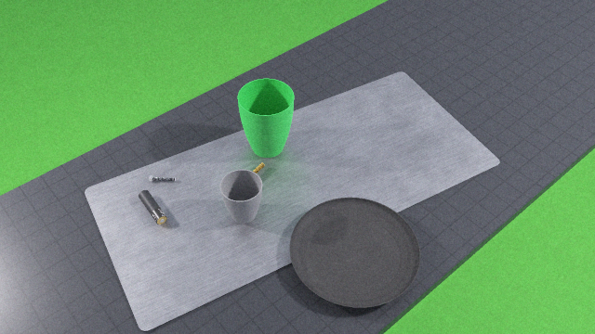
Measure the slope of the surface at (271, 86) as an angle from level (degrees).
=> 88
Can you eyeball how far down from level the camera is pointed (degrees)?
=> 48
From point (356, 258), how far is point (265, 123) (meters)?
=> 0.26
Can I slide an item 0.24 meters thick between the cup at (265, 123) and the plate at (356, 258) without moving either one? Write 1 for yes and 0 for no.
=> 0
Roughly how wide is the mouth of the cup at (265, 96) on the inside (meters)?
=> 0.09
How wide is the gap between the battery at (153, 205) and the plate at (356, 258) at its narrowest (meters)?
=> 0.20
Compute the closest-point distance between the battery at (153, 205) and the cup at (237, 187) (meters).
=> 0.10
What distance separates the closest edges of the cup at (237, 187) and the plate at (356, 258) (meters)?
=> 0.06
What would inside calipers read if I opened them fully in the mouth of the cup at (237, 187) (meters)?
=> 0.06
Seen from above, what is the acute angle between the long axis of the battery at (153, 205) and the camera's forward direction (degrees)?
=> 37
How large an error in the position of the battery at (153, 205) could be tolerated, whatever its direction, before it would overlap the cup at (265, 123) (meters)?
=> 0.18
